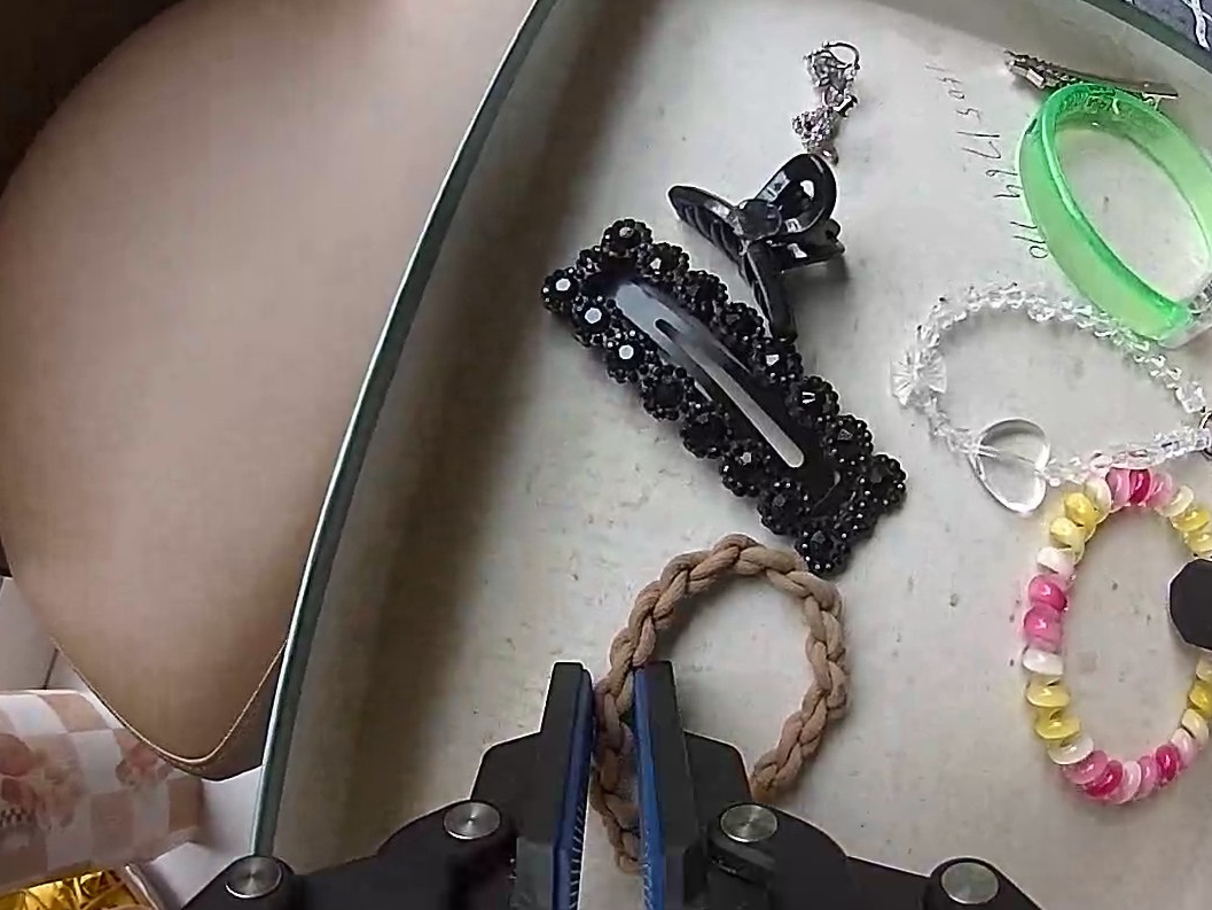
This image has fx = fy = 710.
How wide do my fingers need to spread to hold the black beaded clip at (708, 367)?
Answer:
28 mm
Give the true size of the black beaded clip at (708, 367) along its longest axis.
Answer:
81 mm
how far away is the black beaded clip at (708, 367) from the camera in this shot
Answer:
134 mm
